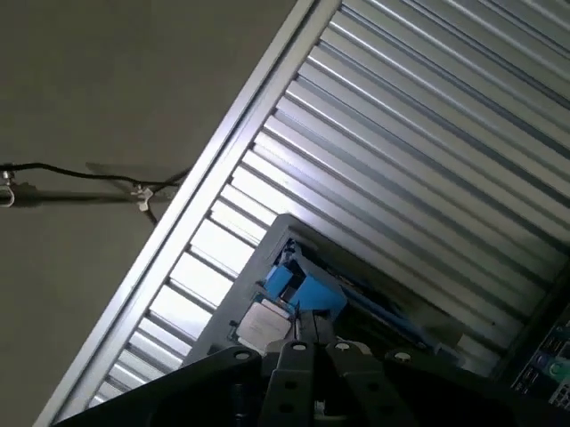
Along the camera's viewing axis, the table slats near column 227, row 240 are 34.7 centimetres out.
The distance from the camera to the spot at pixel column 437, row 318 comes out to 34.5 centimetres.
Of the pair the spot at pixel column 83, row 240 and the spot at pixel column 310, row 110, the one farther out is the spot at pixel column 83, row 240.
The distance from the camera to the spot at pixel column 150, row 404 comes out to 8.0 centimetres.
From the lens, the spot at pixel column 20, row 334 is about 117.0 centimetres away.
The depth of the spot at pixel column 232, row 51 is 109.9 centimetres.
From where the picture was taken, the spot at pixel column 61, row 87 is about 110.7 centimetres away.
